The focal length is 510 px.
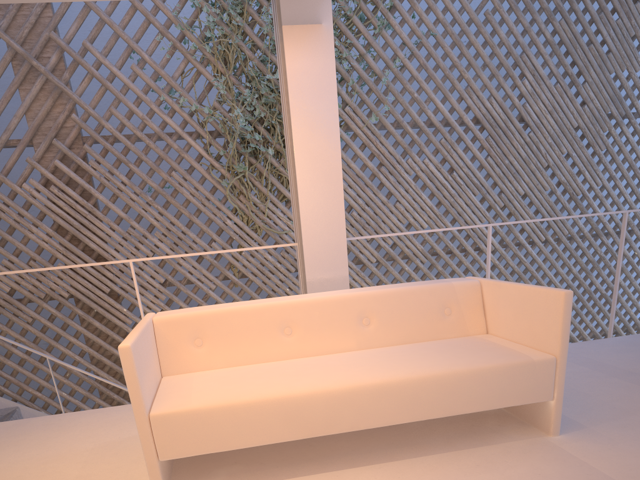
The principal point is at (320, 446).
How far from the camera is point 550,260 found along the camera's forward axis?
149 inches

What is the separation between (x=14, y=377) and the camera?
9.98ft

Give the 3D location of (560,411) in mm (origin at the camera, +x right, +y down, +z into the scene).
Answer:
(586, -86, 1251)

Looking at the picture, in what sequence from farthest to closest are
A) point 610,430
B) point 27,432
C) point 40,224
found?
point 40,224, point 27,432, point 610,430

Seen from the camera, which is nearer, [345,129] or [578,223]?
[345,129]

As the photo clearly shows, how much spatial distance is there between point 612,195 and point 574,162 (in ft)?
1.31

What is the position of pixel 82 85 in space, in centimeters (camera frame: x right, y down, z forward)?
(-123, -187, 266)

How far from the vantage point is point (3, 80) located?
12.2ft

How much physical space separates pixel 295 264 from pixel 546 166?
1.94 metres

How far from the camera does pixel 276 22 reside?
5.07ft

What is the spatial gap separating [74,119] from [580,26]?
425cm

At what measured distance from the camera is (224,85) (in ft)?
9.16

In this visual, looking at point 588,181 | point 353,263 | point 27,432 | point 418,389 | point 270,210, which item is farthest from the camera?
point 588,181

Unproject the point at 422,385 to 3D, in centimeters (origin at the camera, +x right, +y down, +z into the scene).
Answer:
(23, -14, 116)

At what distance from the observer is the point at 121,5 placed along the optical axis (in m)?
3.69

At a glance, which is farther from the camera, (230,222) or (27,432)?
(230,222)

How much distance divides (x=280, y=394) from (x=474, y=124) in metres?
3.17

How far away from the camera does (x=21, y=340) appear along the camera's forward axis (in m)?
2.93

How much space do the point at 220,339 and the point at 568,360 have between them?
4.20 ft

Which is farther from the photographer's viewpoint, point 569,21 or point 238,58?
point 569,21

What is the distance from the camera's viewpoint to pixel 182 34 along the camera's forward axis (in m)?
2.71

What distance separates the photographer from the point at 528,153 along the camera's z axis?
11.3 ft

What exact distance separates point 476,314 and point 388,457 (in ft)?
1.80
